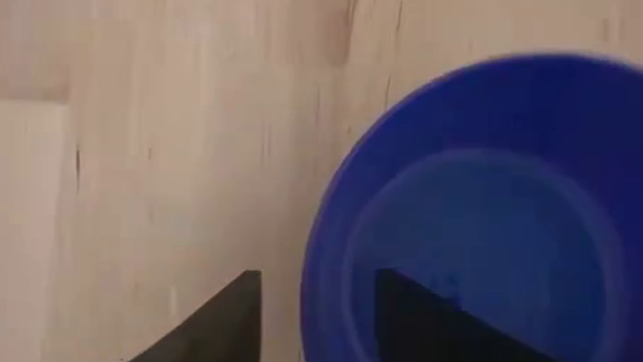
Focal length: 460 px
depth to point (39, 46):
15 centimeters
sensor-to-point (130, 158) distance:
15 centimeters
point (640, 272) depth value:
13 centimeters
camera depth of point (208, 30):
16 centimeters
foreground pick, point (307, 153) vs point (372, 242):
point (372, 242)
point (283, 295) distance from lens:
15 centimeters
